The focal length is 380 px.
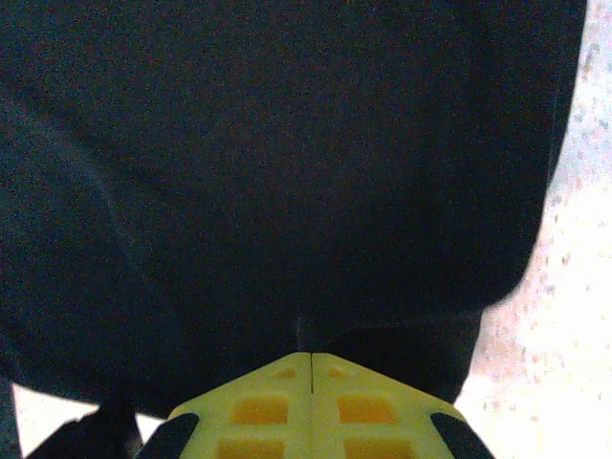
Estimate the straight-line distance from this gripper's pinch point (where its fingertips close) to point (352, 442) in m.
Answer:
0.04

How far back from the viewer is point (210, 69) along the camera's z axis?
20.9cm

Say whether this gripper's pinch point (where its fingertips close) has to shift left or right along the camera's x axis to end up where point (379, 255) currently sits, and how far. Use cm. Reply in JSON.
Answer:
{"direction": "right", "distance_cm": 3.3}

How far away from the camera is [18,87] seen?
0.28m

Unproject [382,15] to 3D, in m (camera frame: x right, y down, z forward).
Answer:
(0.034, -0.097, 0.166)

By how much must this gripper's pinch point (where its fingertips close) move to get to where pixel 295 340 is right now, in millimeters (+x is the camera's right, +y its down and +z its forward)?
(-8, 25, 114)

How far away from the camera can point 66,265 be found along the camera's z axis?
0.921 feet

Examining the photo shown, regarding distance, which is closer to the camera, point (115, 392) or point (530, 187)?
point (530, 187)

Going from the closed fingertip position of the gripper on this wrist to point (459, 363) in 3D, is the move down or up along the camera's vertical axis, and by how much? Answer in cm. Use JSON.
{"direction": "down", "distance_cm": 2.5}

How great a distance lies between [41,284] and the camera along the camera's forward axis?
299mm

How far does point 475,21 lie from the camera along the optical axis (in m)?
0.15

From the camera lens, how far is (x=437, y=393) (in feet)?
0.57

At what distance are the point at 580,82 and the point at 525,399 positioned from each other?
13.1 centimetres

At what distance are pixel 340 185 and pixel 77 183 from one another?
19.6 cm

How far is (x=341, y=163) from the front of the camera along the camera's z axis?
0.18 m

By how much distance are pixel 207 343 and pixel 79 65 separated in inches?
8.15

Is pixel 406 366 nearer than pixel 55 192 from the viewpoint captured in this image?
Yes

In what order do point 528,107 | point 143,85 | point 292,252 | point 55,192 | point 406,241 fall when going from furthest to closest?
point 55,192 → point 143,85 → point 292,252 → point 406,241 → point 528,107

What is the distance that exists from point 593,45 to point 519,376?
0.14 meters

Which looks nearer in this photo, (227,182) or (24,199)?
(227,182)

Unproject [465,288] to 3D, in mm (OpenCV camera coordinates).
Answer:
(70, 24, 166)

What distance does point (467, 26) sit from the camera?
15.2 cm

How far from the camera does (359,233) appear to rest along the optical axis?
18.3 centimetres

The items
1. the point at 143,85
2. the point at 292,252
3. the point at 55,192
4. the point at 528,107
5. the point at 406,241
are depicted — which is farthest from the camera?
the point at 55,192

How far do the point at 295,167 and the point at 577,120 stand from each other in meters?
0.12

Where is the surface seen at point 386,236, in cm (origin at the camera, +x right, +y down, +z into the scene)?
(3.8, 0.2, 17.8)

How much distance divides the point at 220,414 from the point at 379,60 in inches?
6.26
